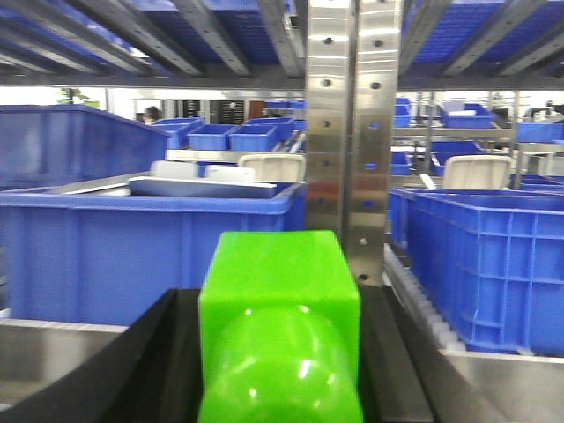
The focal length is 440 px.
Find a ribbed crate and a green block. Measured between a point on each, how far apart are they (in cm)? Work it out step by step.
Ribbed crate: at (493, 265), depth ≈ 48.1 cm
Green block: at (280, 330), depth ≈ 7.9 cm
Gap across the image ≈ 24.7 cm
Depth gap = 48.1 - 7.9 = 40.2 cm
Total distance = √(gap across the image² + depth gap²) = √(24.7² + 40.2²) = 47.2 cm
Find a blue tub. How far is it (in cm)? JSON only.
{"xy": [133, 256], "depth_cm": 48.5}
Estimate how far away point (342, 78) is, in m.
0.53
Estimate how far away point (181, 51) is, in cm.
102.9
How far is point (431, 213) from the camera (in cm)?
66.7
